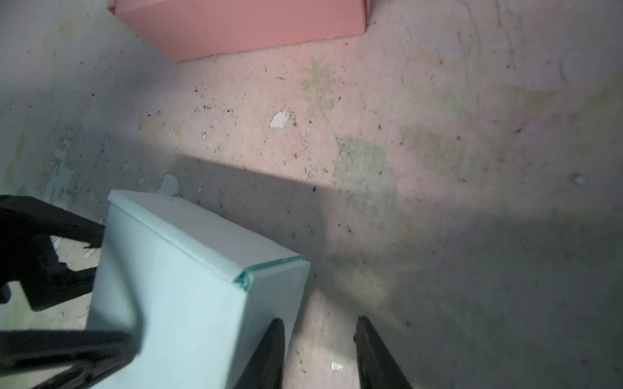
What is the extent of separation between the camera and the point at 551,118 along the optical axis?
96 millimetres

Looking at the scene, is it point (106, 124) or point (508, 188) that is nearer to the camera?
point (508, 188)

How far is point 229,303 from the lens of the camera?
0.265 feet

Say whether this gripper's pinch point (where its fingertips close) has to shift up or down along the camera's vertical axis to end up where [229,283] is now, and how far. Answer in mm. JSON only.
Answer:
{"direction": "up", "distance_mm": 23}

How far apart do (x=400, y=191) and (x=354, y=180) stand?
0.02 m

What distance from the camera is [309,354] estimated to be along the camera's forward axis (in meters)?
0.12

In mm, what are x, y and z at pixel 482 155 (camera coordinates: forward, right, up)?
(103, 78, 21)

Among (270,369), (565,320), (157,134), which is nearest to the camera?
(270,369)

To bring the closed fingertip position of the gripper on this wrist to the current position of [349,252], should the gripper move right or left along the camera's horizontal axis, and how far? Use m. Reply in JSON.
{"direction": "right", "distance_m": 0.019}

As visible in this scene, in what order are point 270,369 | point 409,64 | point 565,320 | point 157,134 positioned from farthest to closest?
point 157,134 → point 409,64 → point 565,320 → point 270,369

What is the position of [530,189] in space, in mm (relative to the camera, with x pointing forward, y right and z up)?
(97, 94, 6)

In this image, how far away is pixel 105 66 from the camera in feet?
0.67

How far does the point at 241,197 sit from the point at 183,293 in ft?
0.22

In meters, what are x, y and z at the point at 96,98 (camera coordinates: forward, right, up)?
(0.205, -0.206, 0.092)

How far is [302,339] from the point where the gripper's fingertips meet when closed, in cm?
3.9

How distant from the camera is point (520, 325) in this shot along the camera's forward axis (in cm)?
9.5

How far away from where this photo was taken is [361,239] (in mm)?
118

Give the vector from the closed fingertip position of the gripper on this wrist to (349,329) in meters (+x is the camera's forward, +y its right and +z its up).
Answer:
(0.023, 0.019, -0.012)

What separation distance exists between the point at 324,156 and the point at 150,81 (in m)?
0.17

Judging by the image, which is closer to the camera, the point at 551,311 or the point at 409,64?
the point at 551,311

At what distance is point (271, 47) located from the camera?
14.5 centimetres

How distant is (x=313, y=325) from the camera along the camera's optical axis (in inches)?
4.87

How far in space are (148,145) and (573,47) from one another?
261 mm

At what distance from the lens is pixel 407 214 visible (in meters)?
0.11

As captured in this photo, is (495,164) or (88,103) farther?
(88,103)

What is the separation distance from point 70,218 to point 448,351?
0.715 ft

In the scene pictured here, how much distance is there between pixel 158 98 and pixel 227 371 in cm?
19.3
